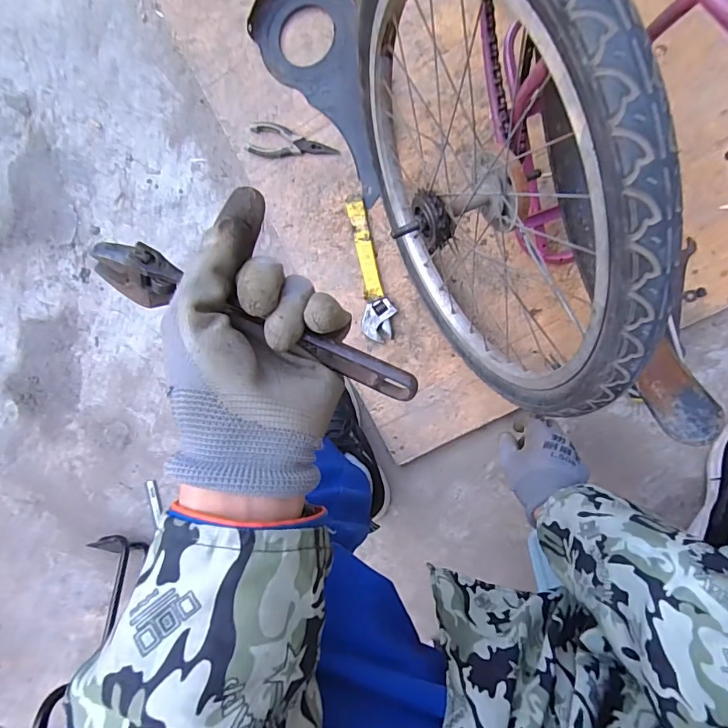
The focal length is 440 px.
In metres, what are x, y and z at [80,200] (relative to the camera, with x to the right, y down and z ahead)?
(-0.533, -0.308, 0.834)

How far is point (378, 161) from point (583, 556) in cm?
54.6

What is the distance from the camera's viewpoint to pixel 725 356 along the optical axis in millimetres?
651

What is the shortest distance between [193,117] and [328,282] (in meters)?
0.398

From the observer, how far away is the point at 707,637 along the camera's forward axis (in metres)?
0.279

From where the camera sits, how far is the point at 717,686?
0.268 metres

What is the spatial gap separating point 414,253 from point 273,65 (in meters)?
0.415

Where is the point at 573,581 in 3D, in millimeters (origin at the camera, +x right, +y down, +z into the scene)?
(193, 201, 410)

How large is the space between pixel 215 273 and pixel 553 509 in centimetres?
40.8

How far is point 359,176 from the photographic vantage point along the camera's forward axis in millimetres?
722

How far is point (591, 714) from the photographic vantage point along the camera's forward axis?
0.344 metres

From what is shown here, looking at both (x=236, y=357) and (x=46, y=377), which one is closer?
(x=236, y=357)

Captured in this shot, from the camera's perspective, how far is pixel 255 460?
0.202 metres

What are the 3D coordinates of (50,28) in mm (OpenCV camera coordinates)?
(-591, -633, 836)

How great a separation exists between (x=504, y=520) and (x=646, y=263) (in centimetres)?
53.8

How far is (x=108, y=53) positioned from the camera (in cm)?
81.3

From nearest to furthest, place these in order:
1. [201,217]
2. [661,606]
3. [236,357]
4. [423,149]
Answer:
[236,357], [661,606], [423,149], [201,217]

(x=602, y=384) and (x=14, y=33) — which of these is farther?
(x=14, y=33)

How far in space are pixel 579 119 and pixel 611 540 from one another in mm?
324

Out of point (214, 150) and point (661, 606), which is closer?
point (661, 606)

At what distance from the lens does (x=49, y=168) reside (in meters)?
0.837

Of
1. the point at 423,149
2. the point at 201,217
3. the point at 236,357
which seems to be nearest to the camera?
the point at 236,357

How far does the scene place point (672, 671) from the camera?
0.955ft
